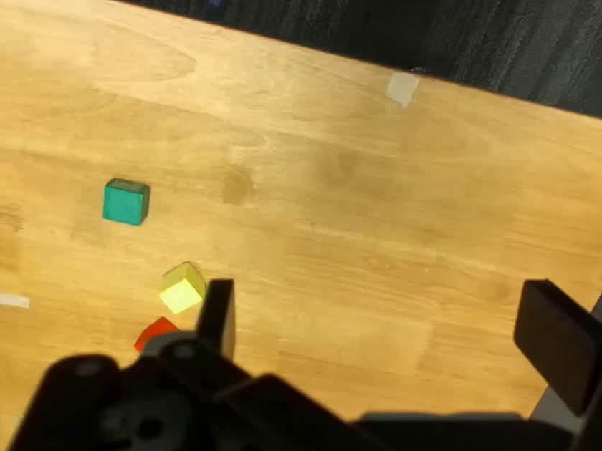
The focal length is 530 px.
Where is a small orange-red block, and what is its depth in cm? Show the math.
Pixel: (154, 332)
Opposite edges: (134, 344), (172, 322)
Apparent span = sqrt((172 - 134)^2 + (344 - 322)^2) = 44 px
Physical span: about 4.8 cm
Distance = focal length * physical span / apparent span = 530 * 4.8 / 44 = 57.8 cm
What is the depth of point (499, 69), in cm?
112.9
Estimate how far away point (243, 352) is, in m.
0.550
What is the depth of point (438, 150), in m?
0.454
